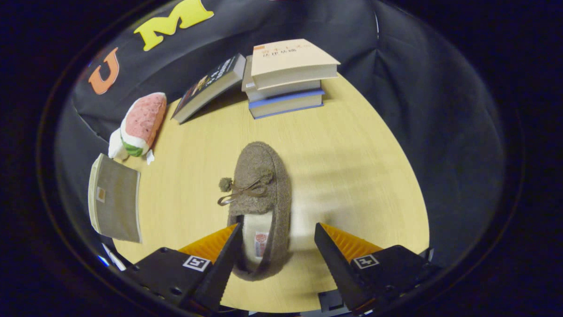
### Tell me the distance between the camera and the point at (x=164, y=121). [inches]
roughly 16.9 in

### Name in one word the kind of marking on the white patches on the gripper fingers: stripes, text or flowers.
Text

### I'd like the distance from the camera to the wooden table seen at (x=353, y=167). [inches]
roughly 9.4 in

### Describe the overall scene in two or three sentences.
A light wooden table holds a brown shoe in the middle, with a few books at the back and a red, white and green soft-looking item on the left. Dark fabric hangs around the table, with an orange letter and a yellow letter on it. Two black and orange gripper fingers reach in from the bottom of the view.

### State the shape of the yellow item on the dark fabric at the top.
The letter M

